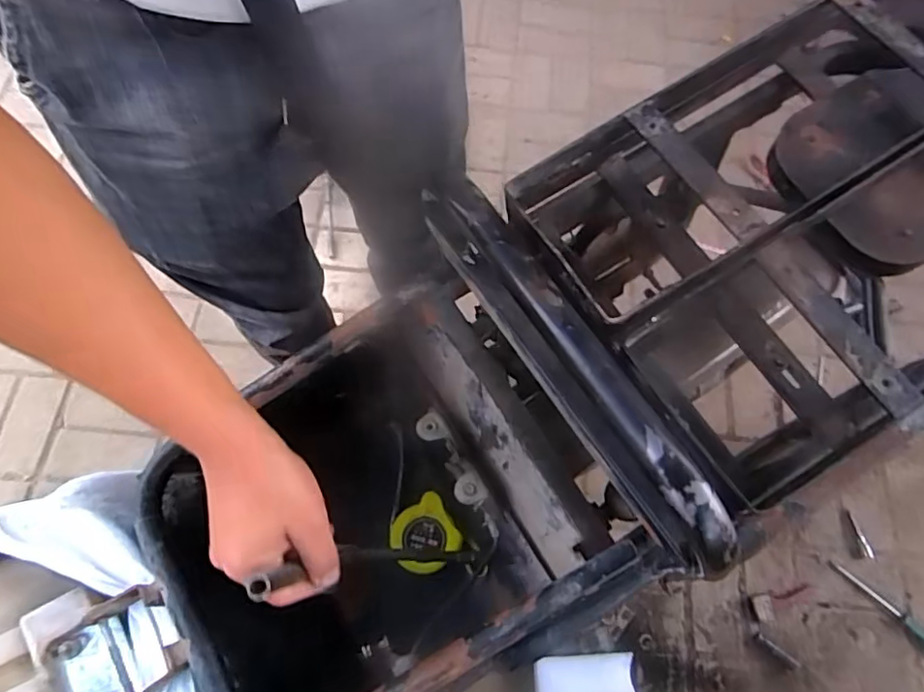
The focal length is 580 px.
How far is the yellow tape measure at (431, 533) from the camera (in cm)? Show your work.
Endpoints: (405, 507), (440, 570)
Physical span ≈ 7.5 cm
Apparent span = sqrt((440 - 405)^2 + (570 - 507)^2) = 72 px
Depth = focal length * physical span / apparent span = 580 * 7.5 / 72 = 60.4 cm
